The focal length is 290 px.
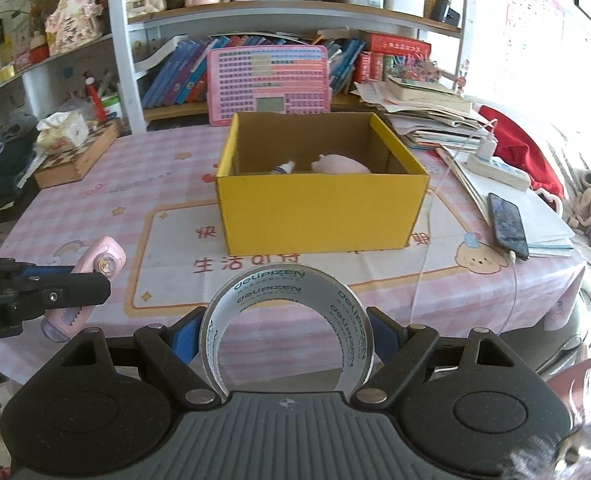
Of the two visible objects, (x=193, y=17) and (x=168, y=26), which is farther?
(x=168, y=26)

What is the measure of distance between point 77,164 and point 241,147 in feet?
1.277

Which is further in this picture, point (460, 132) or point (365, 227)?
point (460, 132)

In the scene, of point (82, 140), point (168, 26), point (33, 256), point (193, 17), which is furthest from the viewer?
point (168, 26)

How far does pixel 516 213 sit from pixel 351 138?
0.350 metres

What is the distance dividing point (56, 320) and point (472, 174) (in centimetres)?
70.1

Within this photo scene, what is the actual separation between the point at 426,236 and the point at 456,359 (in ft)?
1.206

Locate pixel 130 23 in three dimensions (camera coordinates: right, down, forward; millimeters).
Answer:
(-411, -554, 498)

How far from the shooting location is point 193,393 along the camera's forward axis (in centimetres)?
5.4

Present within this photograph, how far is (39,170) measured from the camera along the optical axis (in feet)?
1.584

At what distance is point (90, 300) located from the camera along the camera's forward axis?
132 millimetres

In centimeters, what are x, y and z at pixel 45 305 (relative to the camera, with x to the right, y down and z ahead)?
(-12.7, 3.3, 10.6)

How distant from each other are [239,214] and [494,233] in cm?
39.4

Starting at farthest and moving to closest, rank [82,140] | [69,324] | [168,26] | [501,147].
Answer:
[501,147] > [168,26] > [82,140] > [69,324]

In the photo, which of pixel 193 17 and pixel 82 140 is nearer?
pixel 82 140

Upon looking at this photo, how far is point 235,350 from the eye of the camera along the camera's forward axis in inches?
12.61

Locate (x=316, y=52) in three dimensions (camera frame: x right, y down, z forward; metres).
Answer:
(0.062, -0.503, 0.666)

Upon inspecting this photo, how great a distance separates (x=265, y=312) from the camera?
12.30 inches

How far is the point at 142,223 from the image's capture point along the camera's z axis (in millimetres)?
415

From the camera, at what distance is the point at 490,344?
0.233 feet

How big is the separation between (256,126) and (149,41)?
690 mm

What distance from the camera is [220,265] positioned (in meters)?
0.360

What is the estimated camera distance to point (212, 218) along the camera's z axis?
16.78 inches
